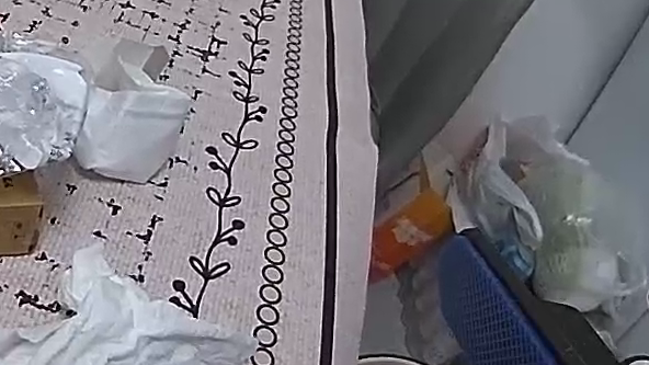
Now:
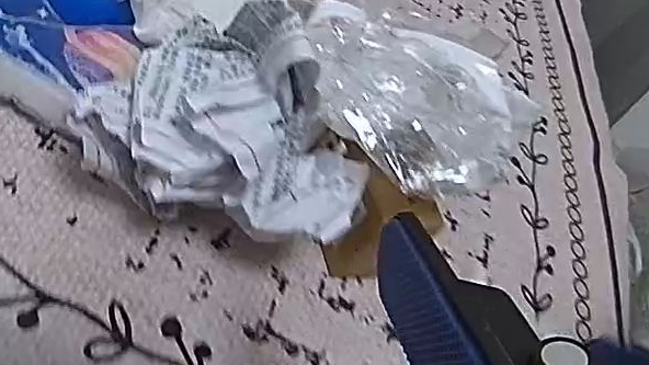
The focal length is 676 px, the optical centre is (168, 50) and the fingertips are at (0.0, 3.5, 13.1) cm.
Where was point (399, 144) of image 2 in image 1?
out of view
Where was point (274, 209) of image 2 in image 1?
out of view
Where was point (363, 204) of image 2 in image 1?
out of view
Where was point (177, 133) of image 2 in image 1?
out of view
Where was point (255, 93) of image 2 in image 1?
out of view
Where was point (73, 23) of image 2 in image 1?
out of view
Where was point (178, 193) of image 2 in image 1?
out of view
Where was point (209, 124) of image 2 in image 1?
out of view
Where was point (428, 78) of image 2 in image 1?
[7, 87]
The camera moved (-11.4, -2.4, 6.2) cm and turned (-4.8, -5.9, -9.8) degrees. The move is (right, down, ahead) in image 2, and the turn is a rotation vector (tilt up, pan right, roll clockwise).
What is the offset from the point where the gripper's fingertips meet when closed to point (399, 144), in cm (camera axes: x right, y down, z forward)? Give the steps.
In image 1: out of view, so can't triangulate
Depth by eye ≈ 17.5 cm
Right of the camera ≈ 6.3 cm
Down from the camera ≈ 2.5 cm
From the fingertips = (right, down, depth) - fingertips = (6.3, 2.5, 17.5) - (0.0, 3.5, 13.1) = (6.3, -1.0, 4.4) cm
Between the fingers? no
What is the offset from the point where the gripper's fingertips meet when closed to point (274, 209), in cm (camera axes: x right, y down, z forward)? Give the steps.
In image 1: out of view, so can't triangulate
Depth by eye ≈ 16.9 cm
Right of the camera = (x - centre x) · depth / focal length = (274 - 168) · 16.9 / 676 = 2.6 cm
Down from the camera = (y - centre y) · depth / focal length = (209 - 50) · 16.9 / 676 = 4.0 cm
From the fingertips = (right, down, depth) - fingertips = (2.6, 4.0, 16.9) - (0.0, 3.5, 13.1) = (2.6, 0.5, 3.8) cm
Between the fingers? no
